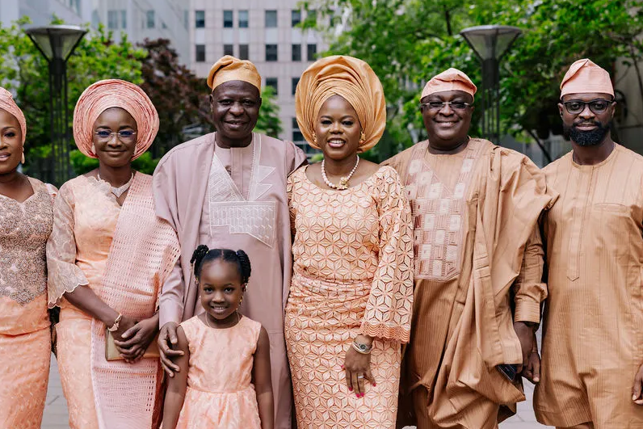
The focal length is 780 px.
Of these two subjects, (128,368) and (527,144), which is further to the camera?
(527,144)

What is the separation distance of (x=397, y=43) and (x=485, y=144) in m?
14.2

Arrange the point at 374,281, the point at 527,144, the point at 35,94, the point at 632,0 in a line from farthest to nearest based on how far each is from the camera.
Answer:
the point at 527,144 > the point at 35,94 > the point at 632,0 > the point at 374,281

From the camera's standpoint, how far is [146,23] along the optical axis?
30.7 meters

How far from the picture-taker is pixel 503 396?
11.4ft

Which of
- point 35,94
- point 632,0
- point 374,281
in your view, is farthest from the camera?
point 35,94

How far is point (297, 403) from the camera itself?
3.50 metres

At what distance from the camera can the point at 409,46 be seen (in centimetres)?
1748

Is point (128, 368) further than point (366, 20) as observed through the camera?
No

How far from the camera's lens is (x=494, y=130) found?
9.74 meters

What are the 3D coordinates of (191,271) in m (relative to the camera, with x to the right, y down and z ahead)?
(-0.57, 0.25, 3.43)

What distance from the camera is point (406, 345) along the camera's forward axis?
142 inches

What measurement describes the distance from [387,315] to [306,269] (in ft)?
1.34

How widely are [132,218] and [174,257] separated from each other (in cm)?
25

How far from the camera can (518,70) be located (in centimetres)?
1240

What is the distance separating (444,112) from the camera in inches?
138

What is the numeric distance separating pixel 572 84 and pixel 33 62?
12320 millimetres

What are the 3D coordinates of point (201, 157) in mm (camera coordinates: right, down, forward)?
(-556, -266, 3587)

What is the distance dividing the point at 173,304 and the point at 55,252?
1.83 feet

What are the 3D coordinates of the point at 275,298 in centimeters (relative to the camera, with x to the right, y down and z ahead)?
(-20, 38, 348)

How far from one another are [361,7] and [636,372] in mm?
15032

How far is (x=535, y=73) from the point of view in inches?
494

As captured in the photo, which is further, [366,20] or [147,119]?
[366,20]
